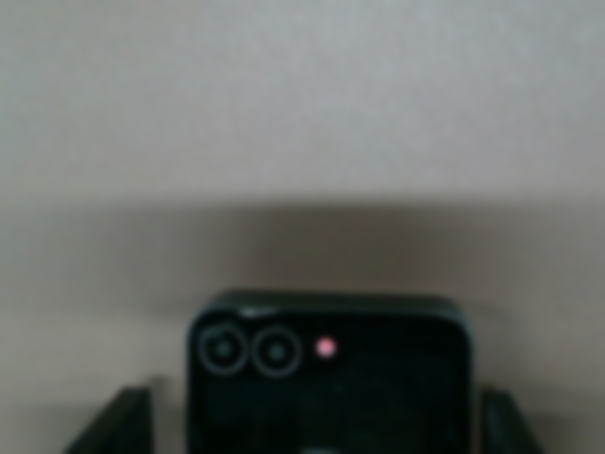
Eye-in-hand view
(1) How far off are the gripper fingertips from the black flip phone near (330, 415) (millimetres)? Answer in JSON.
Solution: {"value_mm": 34}
